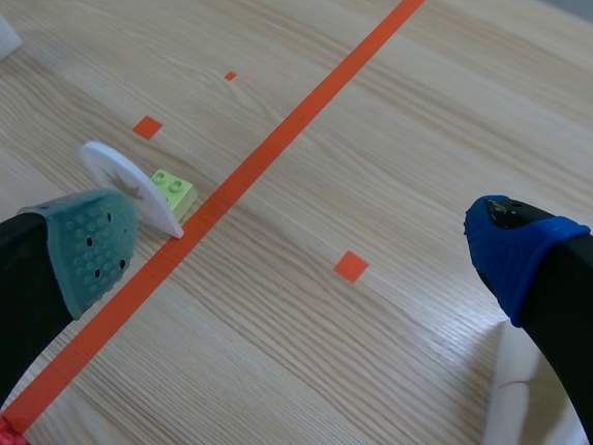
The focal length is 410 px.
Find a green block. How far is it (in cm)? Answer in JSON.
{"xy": [178, 191], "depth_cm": 30.6}
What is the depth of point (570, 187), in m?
0.346
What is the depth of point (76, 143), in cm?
34.3
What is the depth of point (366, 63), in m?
0.402
